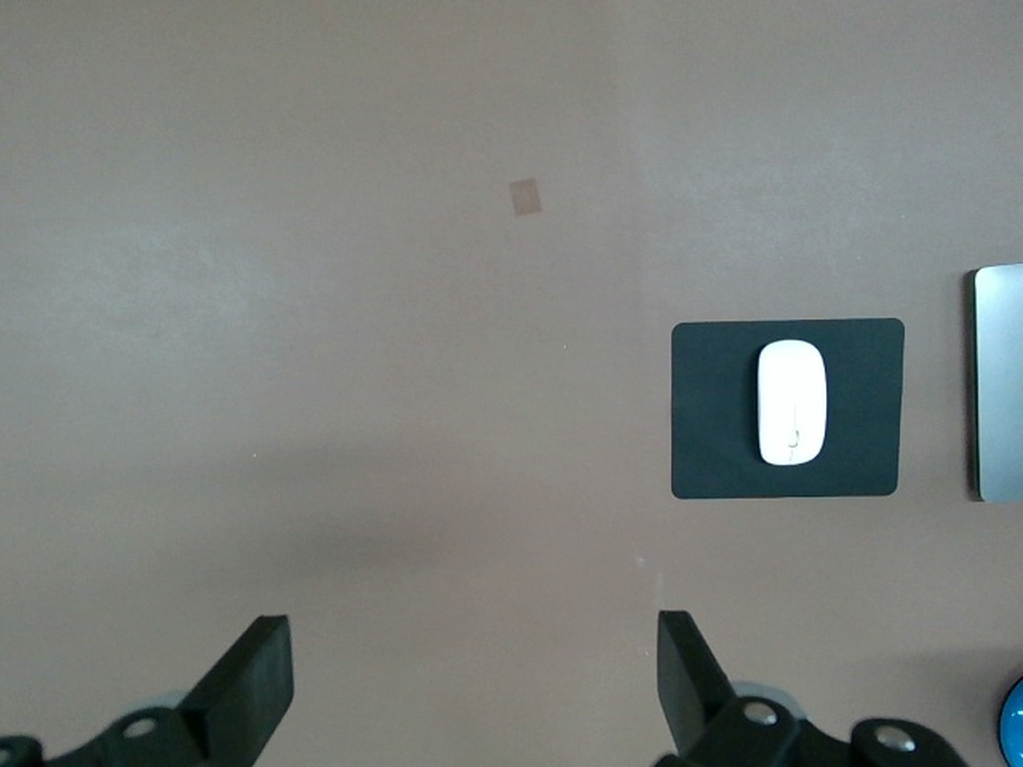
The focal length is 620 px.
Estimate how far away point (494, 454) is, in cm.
57.3
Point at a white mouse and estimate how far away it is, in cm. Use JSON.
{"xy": [790, 371], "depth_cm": 53.9}
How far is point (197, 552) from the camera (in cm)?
59.4
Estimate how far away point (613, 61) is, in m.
0.53
